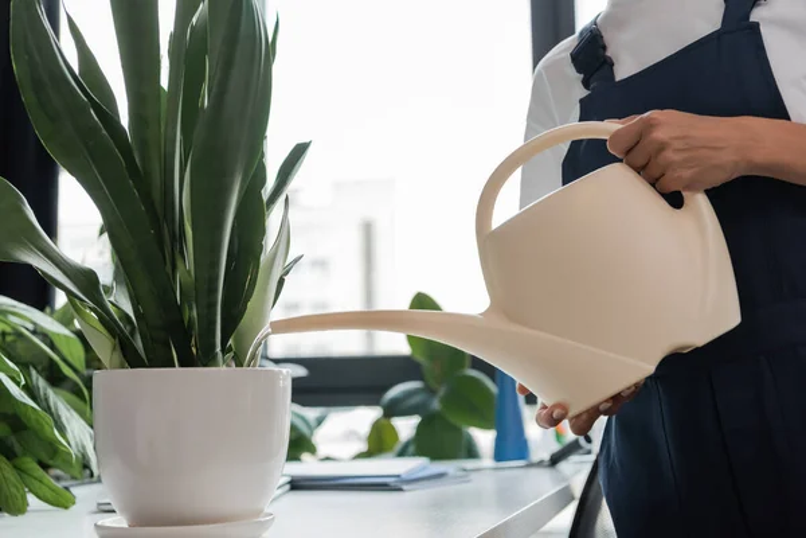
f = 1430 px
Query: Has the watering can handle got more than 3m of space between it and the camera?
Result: No
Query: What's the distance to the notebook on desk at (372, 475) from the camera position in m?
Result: 1.821m
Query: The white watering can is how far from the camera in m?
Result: 1.192m
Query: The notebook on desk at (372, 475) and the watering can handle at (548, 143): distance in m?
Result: 0.711m
